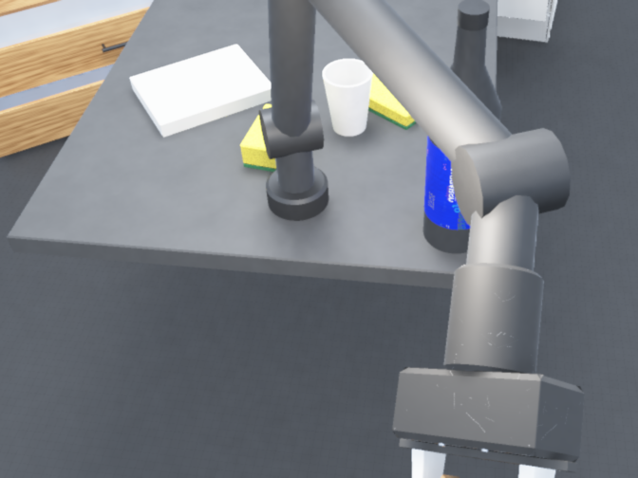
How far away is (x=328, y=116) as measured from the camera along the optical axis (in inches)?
45.42

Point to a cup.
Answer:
(347, 98)

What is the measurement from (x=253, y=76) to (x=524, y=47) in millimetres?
1560

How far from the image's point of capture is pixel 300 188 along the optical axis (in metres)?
0.981

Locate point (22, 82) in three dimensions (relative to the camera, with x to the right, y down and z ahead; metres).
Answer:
(-0.800, -0.421, 2.183)

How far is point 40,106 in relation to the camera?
220.1cm

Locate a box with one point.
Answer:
(201,89)

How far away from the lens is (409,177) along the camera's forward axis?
104.9 centimetres

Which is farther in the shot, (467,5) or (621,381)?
(621,381)

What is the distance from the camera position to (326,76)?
3.549ft

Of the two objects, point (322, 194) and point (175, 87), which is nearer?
point (322, 194)

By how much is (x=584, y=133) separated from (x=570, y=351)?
76.6 centimetres

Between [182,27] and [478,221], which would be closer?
[478,221]

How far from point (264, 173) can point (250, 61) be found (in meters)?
0.242

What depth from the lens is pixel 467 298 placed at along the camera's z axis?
527 millimetres

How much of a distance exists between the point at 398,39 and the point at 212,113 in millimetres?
593

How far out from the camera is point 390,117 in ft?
3.698

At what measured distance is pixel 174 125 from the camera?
1.135 m

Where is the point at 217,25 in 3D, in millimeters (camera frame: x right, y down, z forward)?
(-170, -360, 1351)
